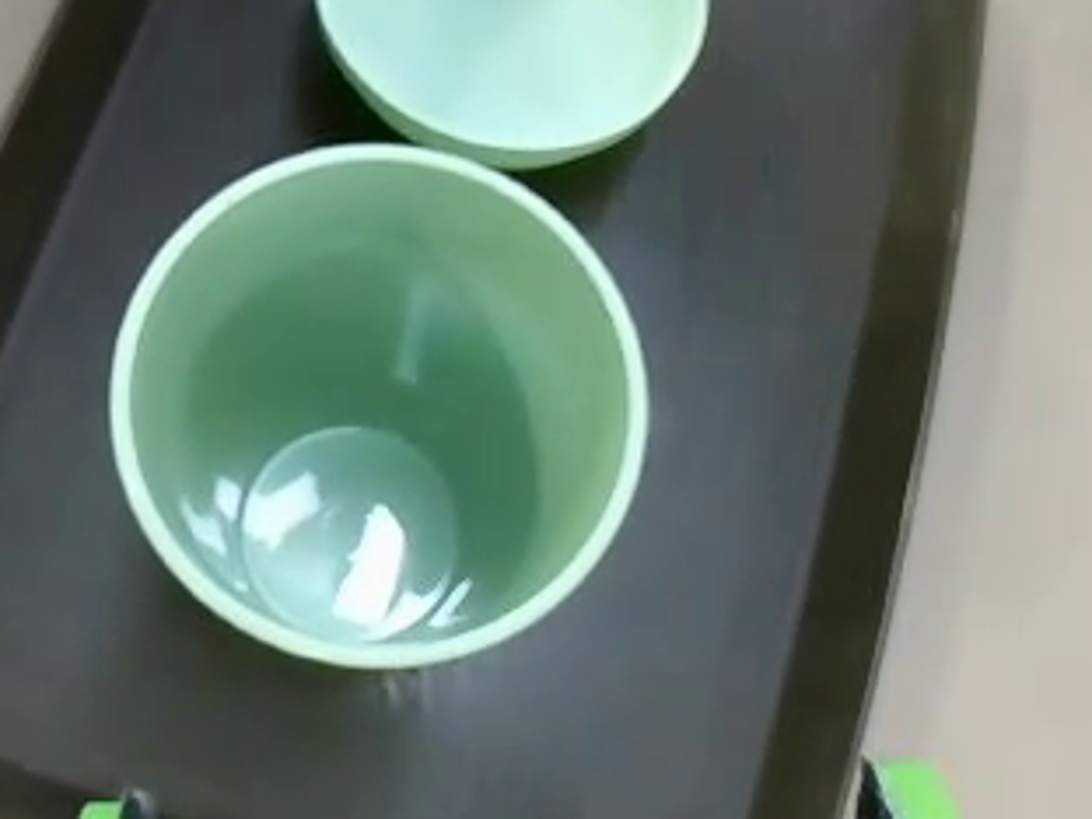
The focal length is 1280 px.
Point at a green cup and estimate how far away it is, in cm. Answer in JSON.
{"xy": [379, 407], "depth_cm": 34.3}
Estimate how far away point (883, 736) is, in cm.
36.1
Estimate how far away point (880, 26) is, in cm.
42.1
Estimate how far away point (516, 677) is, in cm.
35.2
